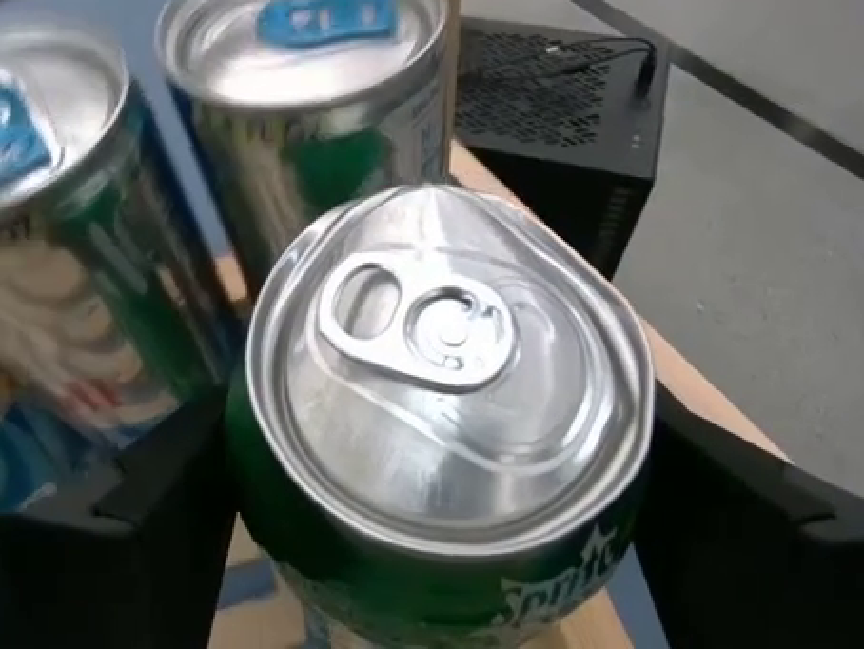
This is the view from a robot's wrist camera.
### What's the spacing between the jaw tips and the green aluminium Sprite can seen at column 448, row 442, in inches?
~1.3 in

